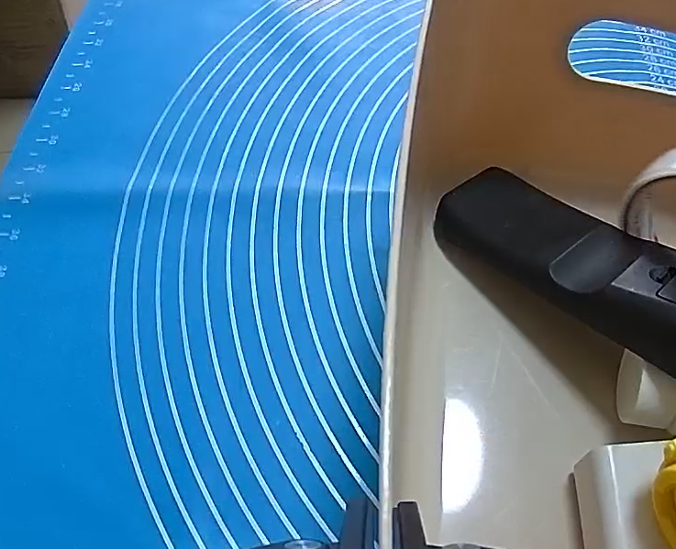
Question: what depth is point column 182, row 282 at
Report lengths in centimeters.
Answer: about 27.7 centimeters

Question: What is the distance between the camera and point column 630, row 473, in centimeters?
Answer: about 20.1 centimeters

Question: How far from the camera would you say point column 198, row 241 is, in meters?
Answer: about 0.289 meters

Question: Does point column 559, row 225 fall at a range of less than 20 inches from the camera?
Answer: yes

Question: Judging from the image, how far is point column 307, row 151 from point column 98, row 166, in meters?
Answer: about 0.101 meters

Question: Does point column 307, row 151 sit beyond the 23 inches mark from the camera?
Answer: no

